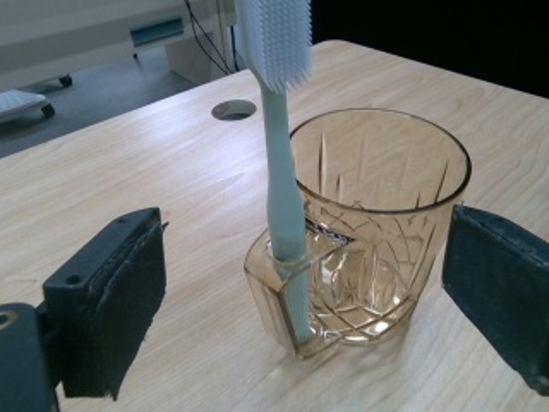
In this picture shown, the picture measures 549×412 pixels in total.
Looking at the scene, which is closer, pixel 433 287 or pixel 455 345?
pixel 455 345

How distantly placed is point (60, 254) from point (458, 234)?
261mm

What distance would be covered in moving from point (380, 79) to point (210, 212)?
29.3 cm

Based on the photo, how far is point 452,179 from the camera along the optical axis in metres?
0.163

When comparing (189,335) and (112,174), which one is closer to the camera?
(189,335)

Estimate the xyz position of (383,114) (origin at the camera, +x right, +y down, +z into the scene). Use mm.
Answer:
(54, -46, 187)

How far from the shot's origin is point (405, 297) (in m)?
0.178

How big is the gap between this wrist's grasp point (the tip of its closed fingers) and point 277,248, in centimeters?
2.0

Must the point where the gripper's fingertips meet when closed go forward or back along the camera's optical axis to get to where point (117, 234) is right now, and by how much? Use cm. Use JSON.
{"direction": "back", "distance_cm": 3.3}

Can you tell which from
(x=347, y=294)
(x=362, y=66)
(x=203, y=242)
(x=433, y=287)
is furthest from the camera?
(x=362, y=66)

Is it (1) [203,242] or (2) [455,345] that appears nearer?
(2) [455,345]

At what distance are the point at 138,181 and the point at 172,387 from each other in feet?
0.626

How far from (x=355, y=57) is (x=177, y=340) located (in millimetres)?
450

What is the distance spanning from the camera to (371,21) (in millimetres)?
1424

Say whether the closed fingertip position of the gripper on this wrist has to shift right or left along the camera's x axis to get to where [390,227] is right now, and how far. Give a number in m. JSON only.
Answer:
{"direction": "right", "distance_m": 0.035}

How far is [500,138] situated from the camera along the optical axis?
34.6 cm

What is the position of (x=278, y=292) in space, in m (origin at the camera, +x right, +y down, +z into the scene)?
(0.001, 0.031, 0.133)

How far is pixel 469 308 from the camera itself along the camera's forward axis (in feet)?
0.291

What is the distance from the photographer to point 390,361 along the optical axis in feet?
0.637

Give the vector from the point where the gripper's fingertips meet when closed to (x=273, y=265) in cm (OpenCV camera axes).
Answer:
(-0.7, 1.4, 2.2)

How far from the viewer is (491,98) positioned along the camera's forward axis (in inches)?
15.99

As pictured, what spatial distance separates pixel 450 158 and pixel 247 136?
9.30 inches

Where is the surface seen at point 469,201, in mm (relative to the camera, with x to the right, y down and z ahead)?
(146, -3, 282)

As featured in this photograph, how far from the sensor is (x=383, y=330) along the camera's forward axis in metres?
0.195

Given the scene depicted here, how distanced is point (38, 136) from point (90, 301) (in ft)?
6.700

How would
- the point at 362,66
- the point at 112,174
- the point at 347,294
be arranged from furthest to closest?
1. the point at 362,66
2. the point at 112,174
3. the point at 347,294

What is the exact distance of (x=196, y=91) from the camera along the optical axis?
0.459 metres
